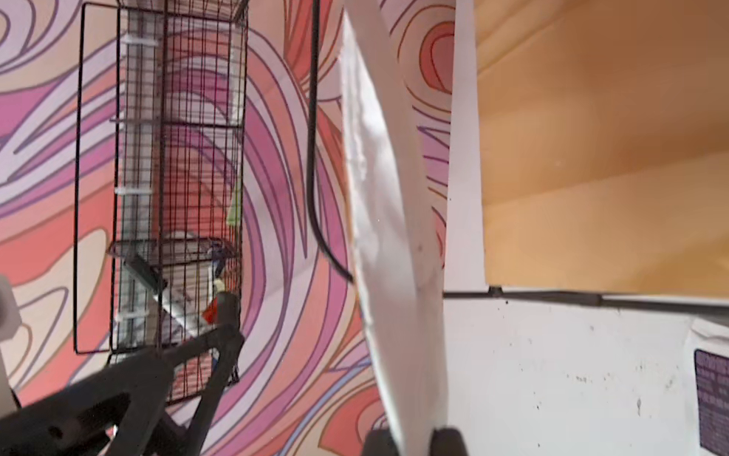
Q: Is the camera more than 0.38m away from the spot at 312,268? Answer yes or no.
A: yes
Q: Is the camera more than 0.3m away from the spot at 507,425? Answer yes or no.
A: yes
Q: Is the camera more than 0.6m away from the spot at 671,430? Answer yes or no.
A: no
Q: Is the camera more than 0.3m away from the spot at 565,80? Answer yes or no.
A: no
